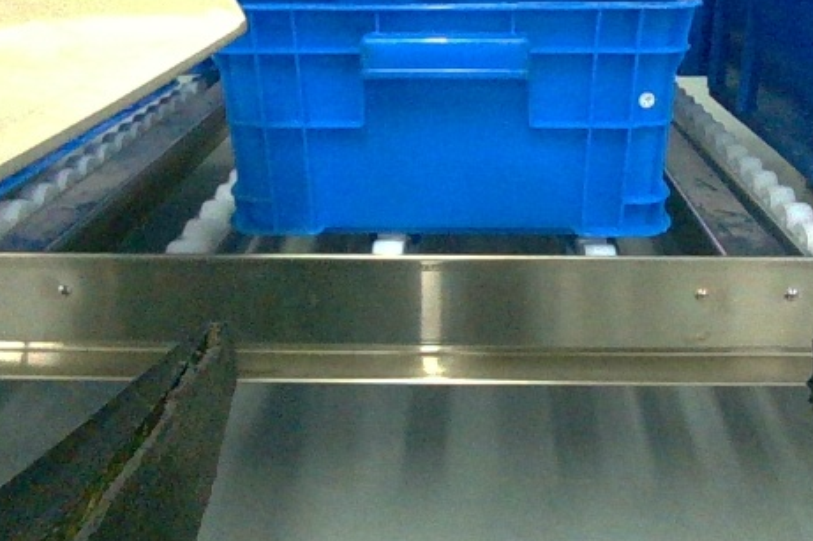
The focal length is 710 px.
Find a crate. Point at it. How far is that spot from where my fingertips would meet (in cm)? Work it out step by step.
Where the fingertips would meet: pixel (515, 363), depth ~ 10.1 cm
Crate: pixel (473, 90), depth ~ 46.5 cm
Forward = object depth - fingertip depth = 46.5 - 10.1 = 36.4 cm
Right of the fingertips ~ 0.5 cm
Down from the fingertips ~ -9.7 cm
Total distance = sqrt(forward**2 + right**2 + down**2) = sqrt(36.4**2 + 0.5**2 + (-9.7)**2) = 37.7 cm
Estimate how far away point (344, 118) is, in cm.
47.7
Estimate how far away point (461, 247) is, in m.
0.527
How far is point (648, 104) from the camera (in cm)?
47.0
